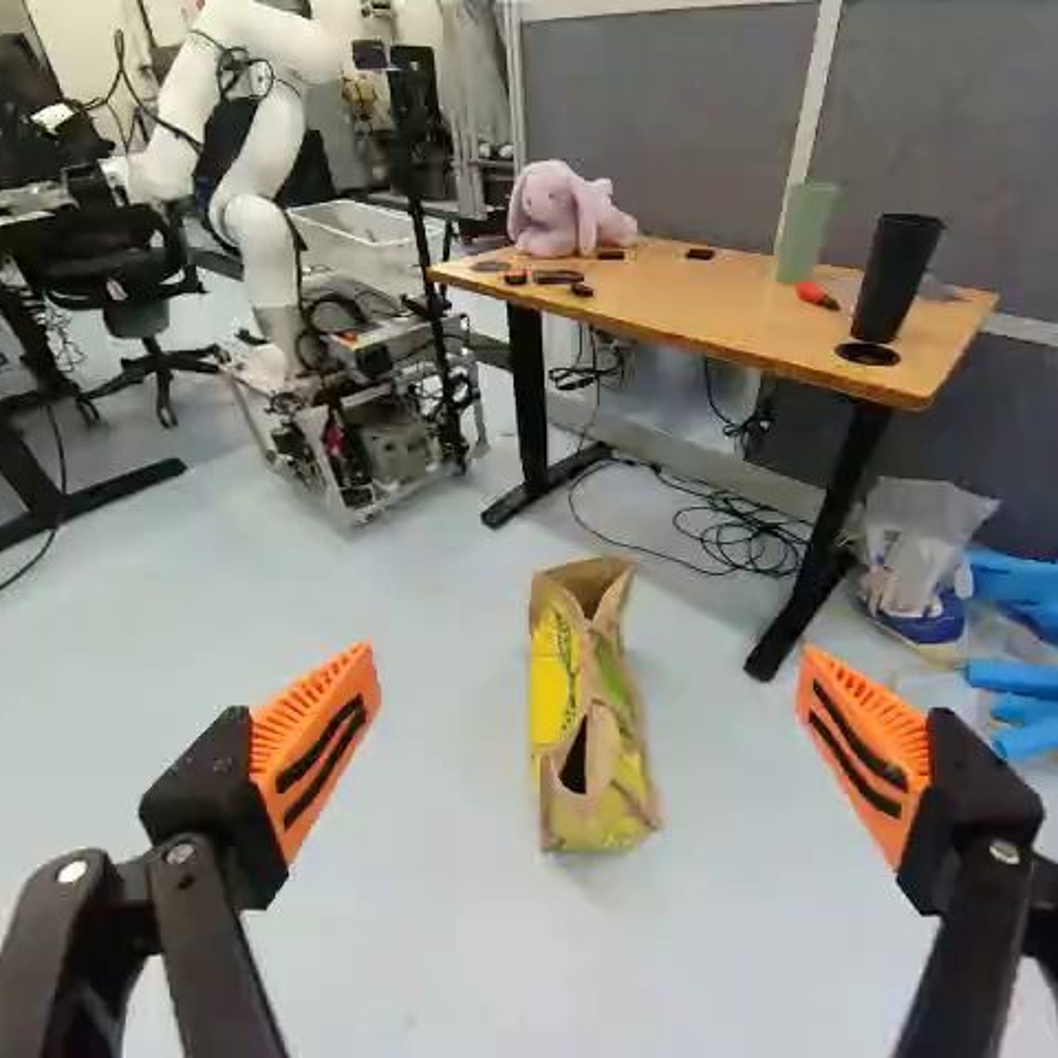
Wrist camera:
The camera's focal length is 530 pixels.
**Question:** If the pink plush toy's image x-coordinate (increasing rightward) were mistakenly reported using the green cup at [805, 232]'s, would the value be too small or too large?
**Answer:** Too large

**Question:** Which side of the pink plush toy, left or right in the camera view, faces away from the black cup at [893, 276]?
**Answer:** Left

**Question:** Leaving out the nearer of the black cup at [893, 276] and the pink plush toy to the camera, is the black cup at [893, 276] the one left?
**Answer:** No

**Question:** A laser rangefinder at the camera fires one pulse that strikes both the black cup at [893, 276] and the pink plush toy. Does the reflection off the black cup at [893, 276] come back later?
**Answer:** No

